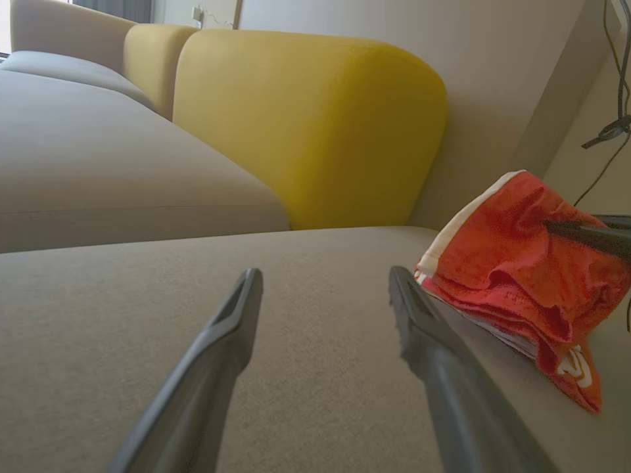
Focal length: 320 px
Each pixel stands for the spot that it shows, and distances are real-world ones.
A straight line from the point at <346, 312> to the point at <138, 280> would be 17 cm long.
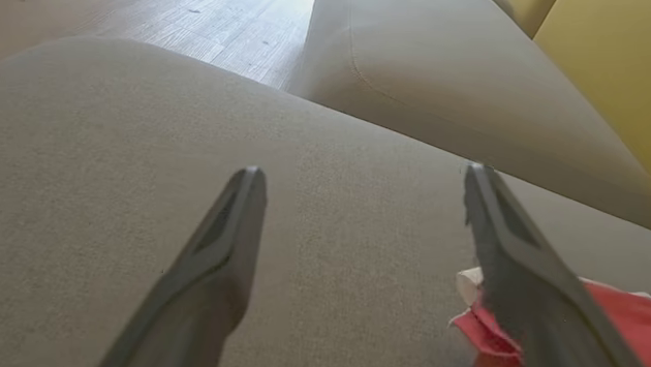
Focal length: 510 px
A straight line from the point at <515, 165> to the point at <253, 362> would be 54 cm long.
